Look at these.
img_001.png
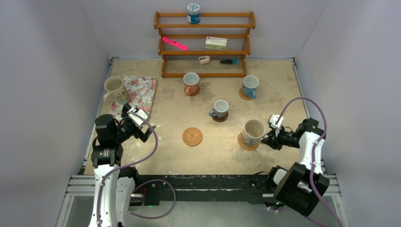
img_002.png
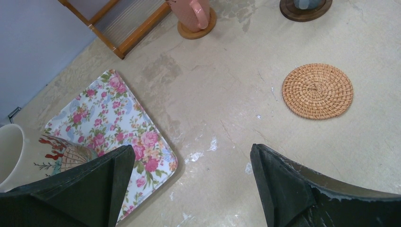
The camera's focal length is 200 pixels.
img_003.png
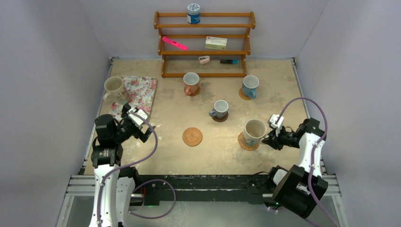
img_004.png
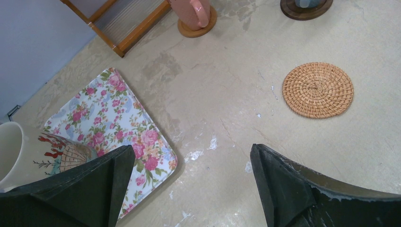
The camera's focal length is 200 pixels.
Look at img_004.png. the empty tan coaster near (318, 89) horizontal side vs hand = right
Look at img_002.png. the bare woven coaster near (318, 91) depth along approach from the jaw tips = 16cm
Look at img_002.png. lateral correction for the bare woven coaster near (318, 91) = right
